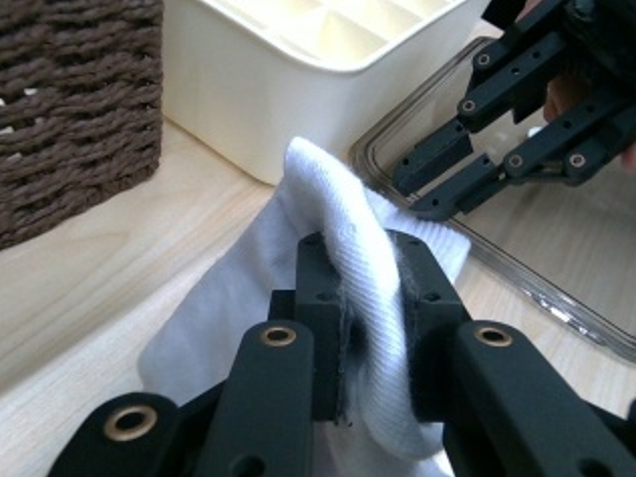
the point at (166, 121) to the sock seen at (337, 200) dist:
17 cm
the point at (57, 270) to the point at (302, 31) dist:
21 cm
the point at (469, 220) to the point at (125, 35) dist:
19 cm
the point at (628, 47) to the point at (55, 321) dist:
24 cm
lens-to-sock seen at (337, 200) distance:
10 cm
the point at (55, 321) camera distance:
16 cm
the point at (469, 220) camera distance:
25 cm
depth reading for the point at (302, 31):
29 cm
